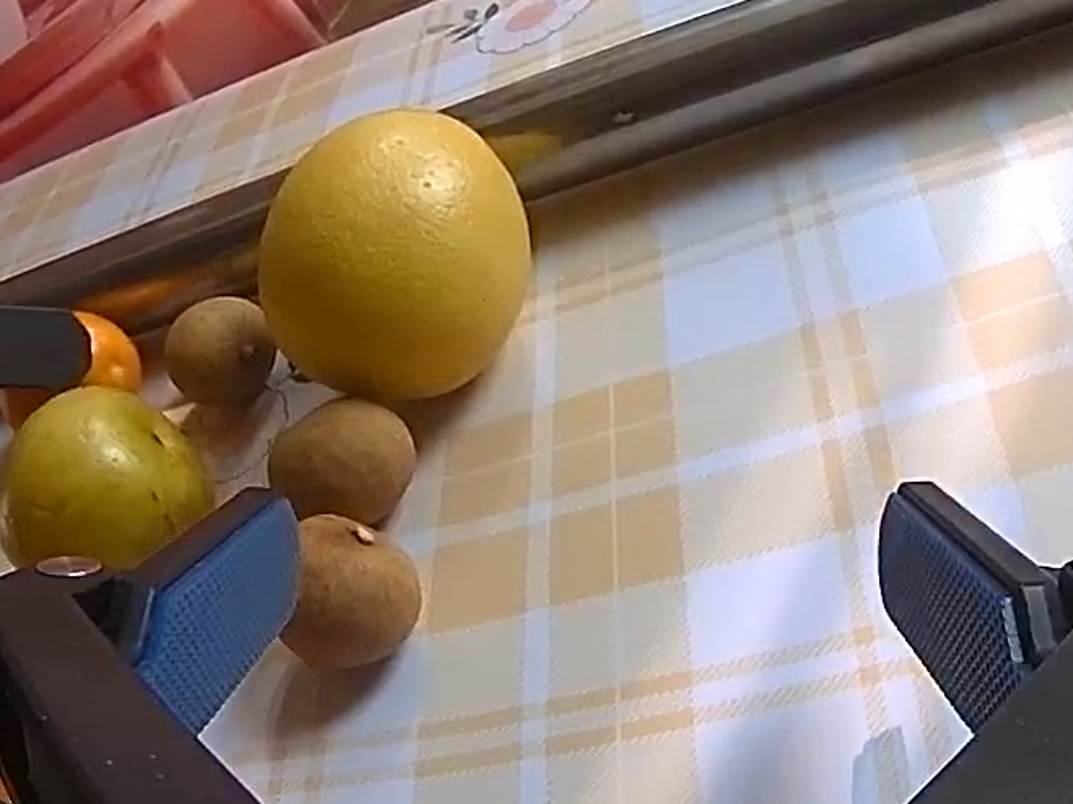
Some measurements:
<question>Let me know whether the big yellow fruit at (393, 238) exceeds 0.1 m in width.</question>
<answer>no</answer>
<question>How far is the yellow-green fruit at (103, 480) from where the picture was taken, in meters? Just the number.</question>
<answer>0.219</answer>
